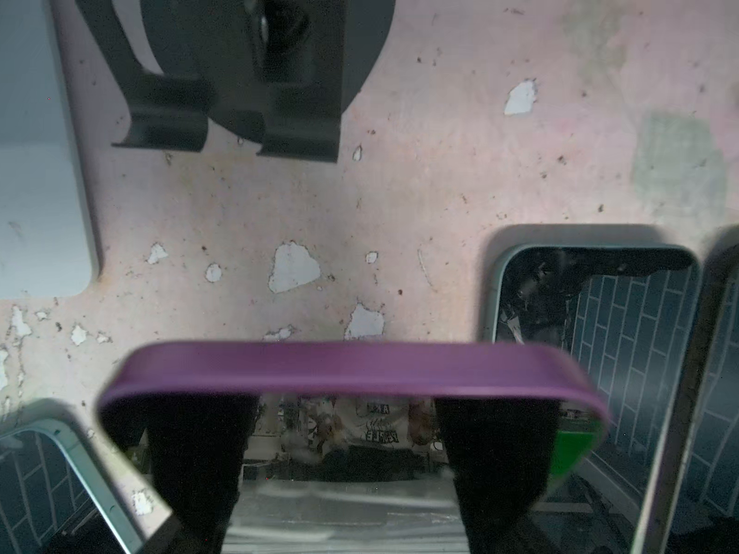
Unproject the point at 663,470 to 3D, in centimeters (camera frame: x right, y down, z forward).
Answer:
(12.2, 7.6, 13.5)

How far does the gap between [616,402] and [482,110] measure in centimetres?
11.8

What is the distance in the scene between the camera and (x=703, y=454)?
0.134m

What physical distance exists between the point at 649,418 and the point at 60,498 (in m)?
0.251

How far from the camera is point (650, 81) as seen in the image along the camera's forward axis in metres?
0.123

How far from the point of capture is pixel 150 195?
0.115 meters

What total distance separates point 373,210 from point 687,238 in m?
0.120

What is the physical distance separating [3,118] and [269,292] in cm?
10.9

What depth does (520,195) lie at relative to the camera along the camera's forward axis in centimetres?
12.5

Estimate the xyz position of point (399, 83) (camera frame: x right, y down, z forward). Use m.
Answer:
(0.010, -0.063, 0.117)

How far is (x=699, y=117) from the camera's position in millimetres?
126

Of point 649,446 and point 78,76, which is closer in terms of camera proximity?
point 78,76

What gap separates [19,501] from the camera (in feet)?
0.384

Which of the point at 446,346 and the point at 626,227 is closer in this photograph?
the point at 446,346

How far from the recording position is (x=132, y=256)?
0.117 m

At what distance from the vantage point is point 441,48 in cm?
11.7

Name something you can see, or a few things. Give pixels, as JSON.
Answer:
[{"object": "purple phone", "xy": [344, 370]}, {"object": "black stand", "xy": [248, 58]}]

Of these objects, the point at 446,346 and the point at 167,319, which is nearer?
the point at 446,346
